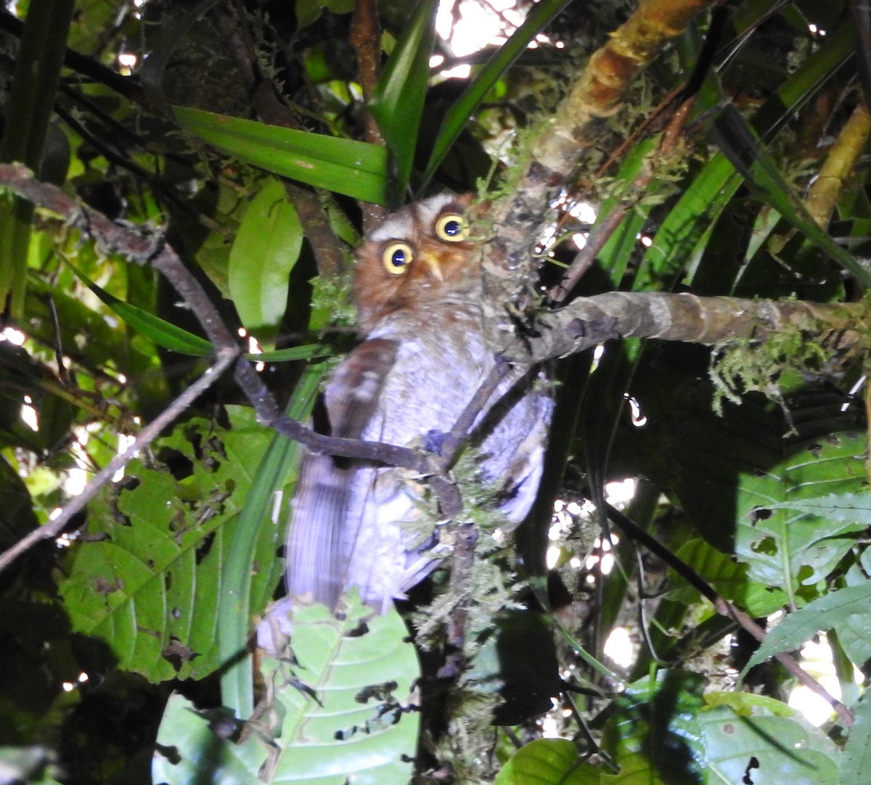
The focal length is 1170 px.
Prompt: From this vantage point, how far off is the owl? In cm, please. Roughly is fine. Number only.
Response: 59

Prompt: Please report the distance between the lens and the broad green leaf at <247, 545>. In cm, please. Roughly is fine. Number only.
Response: 59

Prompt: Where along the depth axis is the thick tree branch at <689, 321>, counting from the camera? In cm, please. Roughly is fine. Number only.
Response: 54

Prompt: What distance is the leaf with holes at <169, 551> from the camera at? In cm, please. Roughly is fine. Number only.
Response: 67

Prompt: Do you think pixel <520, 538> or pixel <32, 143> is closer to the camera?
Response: pixel <32, 143>

